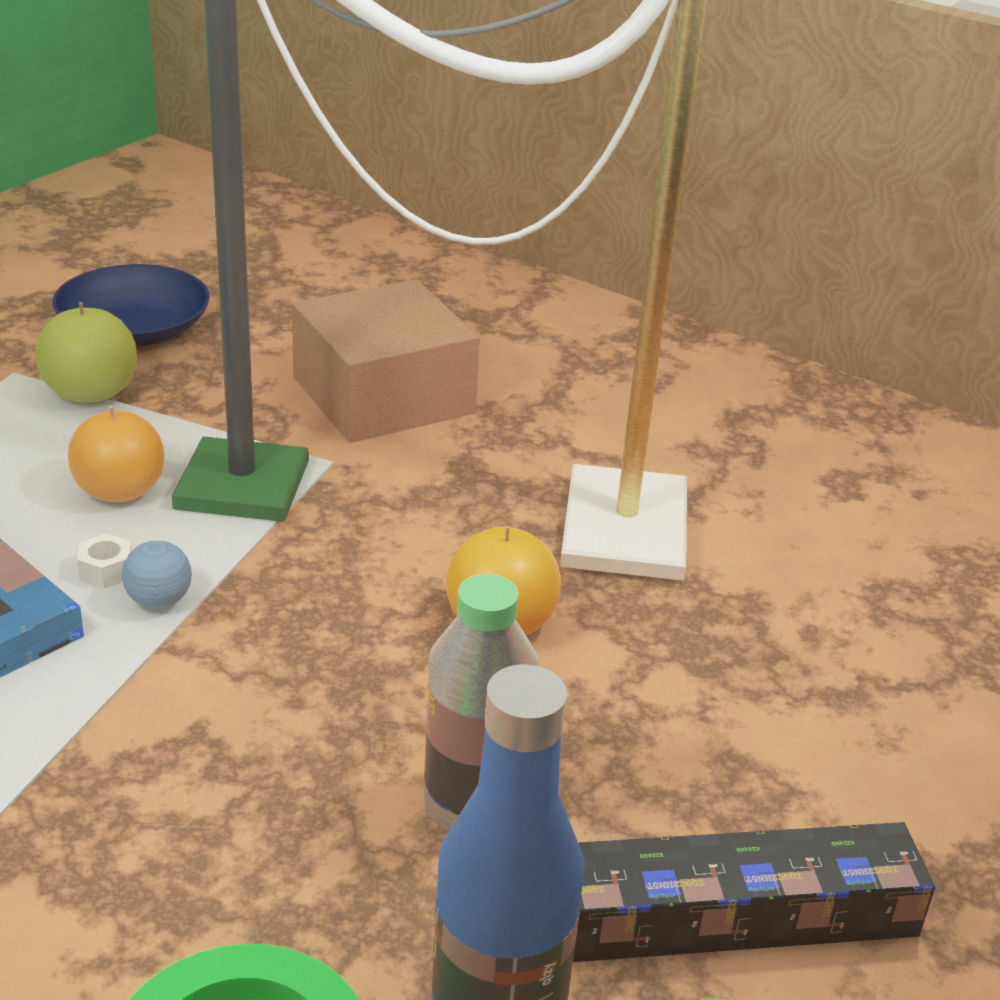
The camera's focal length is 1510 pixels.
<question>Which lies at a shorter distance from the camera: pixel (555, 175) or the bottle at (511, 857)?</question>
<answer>the bottle at (511, 857)</answer>
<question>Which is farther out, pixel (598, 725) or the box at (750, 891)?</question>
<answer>pixel (598, 725)</answer>
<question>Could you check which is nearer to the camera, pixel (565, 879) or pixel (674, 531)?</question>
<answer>pixel (565, 879)</answer>
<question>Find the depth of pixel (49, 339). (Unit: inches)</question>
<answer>43.8 in</answer>
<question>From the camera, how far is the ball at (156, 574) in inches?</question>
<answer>36.5 in</answer>
